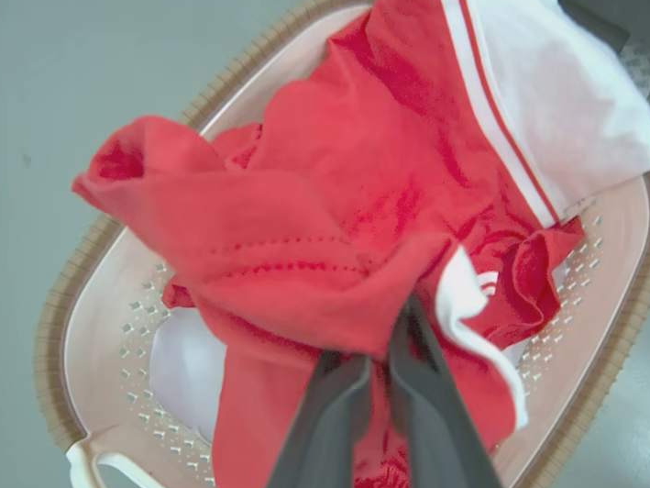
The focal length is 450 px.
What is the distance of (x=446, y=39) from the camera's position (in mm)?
235

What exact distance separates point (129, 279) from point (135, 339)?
0.037m

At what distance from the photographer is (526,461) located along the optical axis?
0.191 meters

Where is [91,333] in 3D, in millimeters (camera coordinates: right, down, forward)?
(-118, 46, 233)

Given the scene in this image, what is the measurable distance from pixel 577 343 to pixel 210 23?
0.418 meters

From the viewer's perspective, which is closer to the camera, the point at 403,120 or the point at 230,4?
the point at 403,120

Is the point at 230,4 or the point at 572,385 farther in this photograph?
the point at 230,4

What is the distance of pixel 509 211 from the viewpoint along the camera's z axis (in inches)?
11.19

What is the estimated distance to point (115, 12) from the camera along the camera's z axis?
454 millimetres

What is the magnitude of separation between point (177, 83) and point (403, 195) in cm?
26.2

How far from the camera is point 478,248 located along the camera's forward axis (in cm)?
28.0

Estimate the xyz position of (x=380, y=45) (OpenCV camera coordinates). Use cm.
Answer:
(3.2, -11.1, 25.2)

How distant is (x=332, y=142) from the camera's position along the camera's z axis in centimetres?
24.7

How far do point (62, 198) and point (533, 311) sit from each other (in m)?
0.393

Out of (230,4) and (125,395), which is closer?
(125,395)

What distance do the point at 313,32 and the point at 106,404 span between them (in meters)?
0.224

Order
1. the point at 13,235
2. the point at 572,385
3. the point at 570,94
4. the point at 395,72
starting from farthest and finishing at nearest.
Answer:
the point at 13,235
the point at 395,72
the point at 570,94
the point at 572,385

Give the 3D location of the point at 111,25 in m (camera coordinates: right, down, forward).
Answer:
(-0.203, -0.209, 0.451)

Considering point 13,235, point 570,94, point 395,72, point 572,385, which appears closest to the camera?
point 572,385

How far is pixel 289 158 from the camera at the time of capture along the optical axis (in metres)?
0.237

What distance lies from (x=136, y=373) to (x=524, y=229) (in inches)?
9.99

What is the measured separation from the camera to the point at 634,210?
8.78 inches

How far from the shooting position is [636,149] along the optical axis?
215 millimetres
